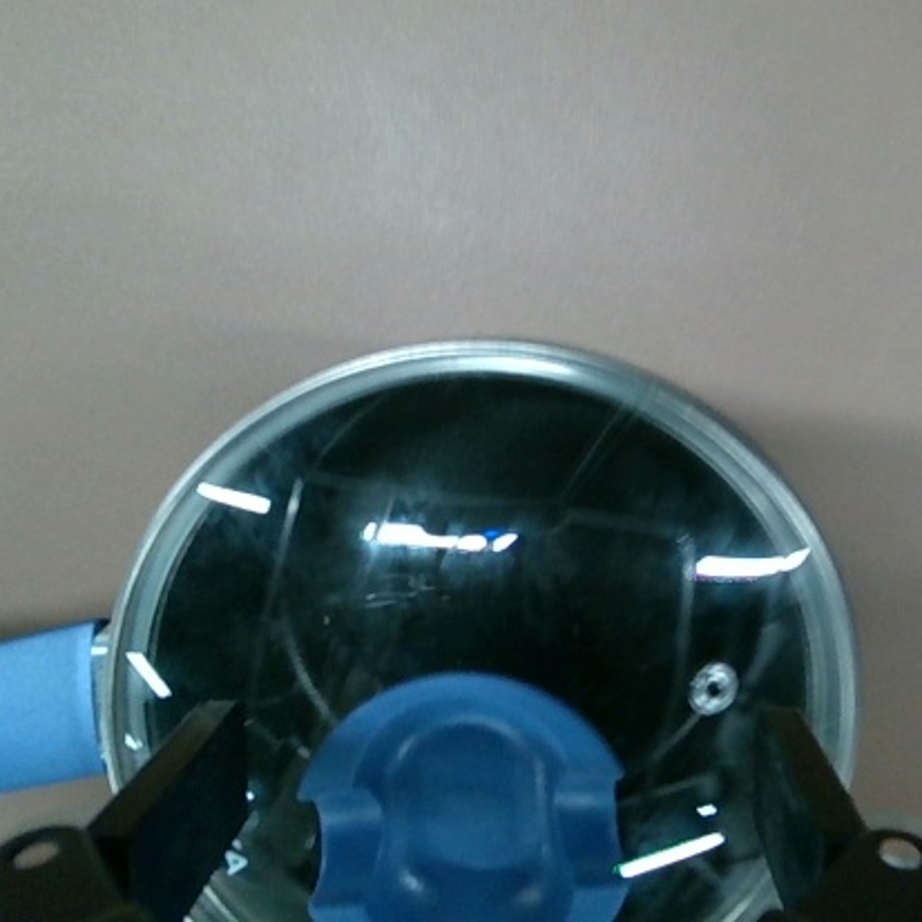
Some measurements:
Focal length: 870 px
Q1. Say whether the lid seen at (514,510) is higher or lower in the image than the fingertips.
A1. higher

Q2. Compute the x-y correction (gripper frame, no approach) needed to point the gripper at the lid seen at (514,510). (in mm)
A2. 1 millimeter left and 28 millimeters up

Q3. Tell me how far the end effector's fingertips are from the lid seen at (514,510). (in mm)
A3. 65 millimeters

